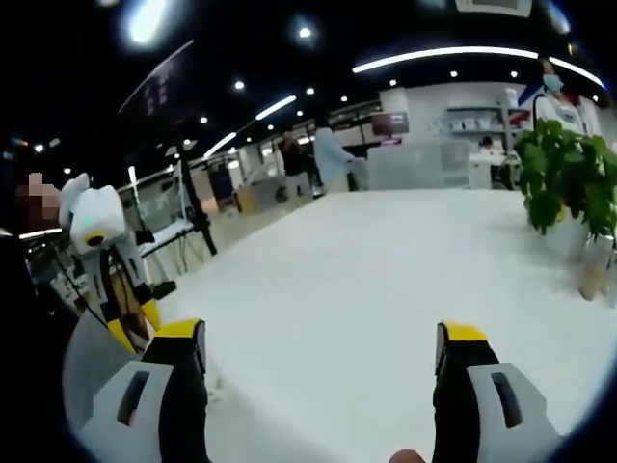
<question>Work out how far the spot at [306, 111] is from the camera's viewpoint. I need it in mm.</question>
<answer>5104</answer>
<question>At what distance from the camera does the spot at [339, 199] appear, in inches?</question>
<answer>44.2</answer>
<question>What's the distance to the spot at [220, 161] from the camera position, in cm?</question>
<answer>520.5</answer>
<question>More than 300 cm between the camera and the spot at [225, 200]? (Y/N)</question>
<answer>Y.</answer>
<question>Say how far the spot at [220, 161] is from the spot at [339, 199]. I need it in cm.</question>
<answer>539.3</answer>
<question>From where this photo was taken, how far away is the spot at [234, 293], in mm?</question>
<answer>442</answer>
